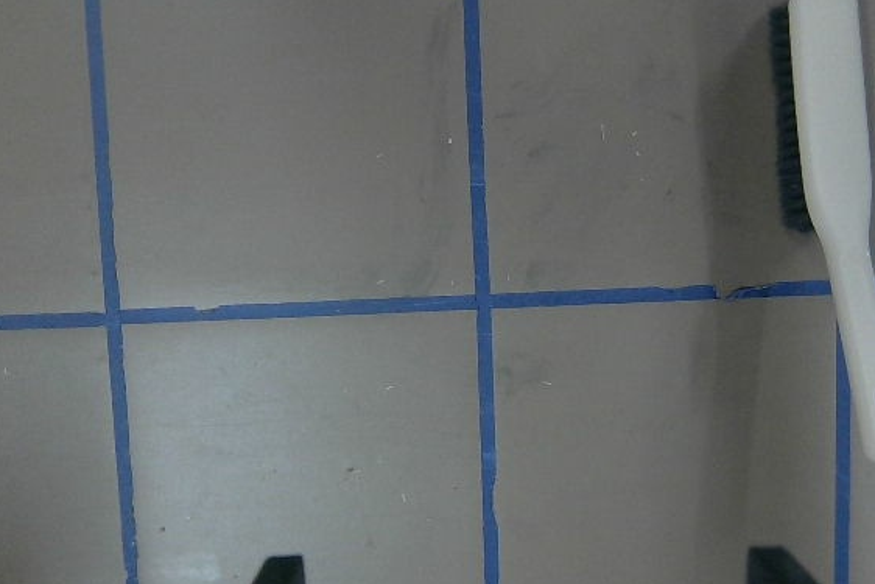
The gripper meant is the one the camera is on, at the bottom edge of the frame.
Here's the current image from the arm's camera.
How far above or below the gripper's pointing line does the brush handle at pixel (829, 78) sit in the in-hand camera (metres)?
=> 0.16 up
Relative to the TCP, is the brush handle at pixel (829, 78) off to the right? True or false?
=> True.
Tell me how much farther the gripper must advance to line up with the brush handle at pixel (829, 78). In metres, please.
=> 0.28
